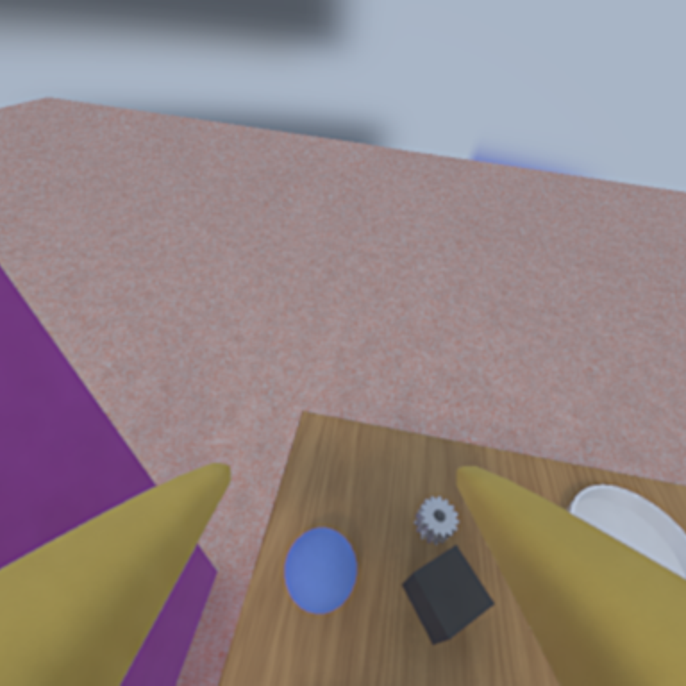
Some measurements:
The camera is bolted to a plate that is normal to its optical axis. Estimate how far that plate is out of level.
roughly 45°
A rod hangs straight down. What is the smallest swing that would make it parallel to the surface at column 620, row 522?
roughly 90°
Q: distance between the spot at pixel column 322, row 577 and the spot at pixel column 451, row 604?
roughly 7.3 cm
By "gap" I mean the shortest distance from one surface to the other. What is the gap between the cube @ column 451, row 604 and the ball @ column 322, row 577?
roughly 3.2 cm
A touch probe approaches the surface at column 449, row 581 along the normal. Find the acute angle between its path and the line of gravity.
roughly 0°
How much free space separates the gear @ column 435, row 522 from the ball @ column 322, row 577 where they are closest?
roughly 5.2 cm
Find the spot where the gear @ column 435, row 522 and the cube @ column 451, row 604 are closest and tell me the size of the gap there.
roughly 0.8 cm
